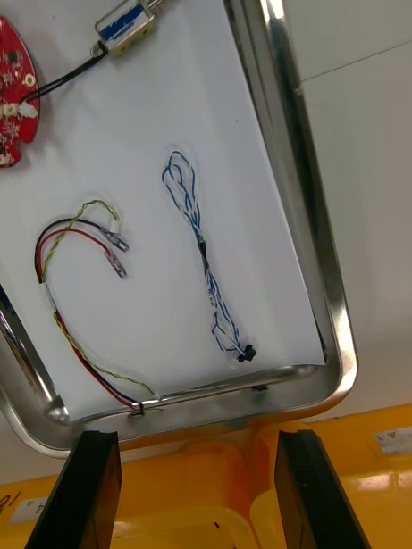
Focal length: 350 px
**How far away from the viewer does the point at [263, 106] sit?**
20.3 cm

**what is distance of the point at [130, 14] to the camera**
18.1 cm

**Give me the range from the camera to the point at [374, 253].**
23.3 cm

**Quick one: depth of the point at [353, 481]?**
21.7 cm

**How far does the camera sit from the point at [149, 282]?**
24.8 cm

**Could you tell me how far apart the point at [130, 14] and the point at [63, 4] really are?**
4.5 cm

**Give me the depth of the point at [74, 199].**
23.1 cm

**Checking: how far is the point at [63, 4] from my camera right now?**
19.3 cm

